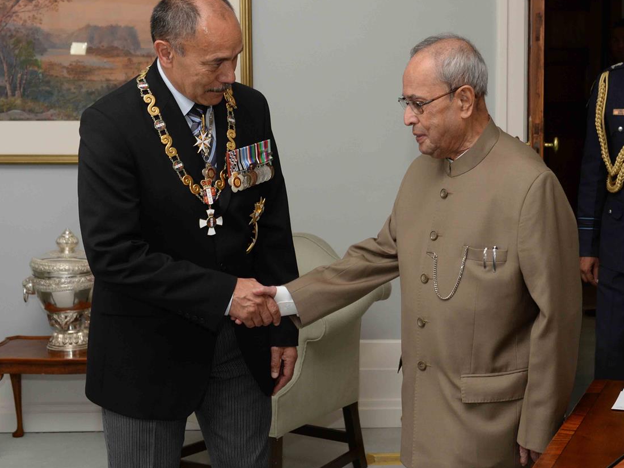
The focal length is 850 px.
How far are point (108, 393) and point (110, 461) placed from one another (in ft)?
0.55

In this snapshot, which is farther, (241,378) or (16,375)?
(16,375)

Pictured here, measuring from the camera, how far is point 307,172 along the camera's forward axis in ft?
13.1

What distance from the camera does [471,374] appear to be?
6.18ft

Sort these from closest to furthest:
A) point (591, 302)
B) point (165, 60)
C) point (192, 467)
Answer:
point (165, 60), point (192, 467), point (591, 302)

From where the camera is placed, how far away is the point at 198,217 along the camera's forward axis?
198cm

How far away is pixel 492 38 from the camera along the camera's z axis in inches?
155

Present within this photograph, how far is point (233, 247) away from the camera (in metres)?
2.03

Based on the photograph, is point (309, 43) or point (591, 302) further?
point (591, 302)

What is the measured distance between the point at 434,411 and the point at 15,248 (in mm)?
2702

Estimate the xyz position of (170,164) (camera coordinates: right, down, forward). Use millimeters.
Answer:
(-324, -159, 1954)

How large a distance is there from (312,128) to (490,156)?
2106mm

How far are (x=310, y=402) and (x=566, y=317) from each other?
1.60m

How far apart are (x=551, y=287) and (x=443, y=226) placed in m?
0.29

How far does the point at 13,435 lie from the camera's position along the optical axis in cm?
402

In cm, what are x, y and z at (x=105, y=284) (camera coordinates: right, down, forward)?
(-48, 12, 197)

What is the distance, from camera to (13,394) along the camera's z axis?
157 inches

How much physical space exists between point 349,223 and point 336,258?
1.61ft

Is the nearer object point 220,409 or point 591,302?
point 220,409

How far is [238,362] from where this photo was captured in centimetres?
207

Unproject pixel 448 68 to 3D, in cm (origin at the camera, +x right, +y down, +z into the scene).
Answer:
(30, -36, 186)

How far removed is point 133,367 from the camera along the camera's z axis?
196 cm

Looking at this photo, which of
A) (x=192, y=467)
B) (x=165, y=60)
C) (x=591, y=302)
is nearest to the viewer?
(x=165, y=60)
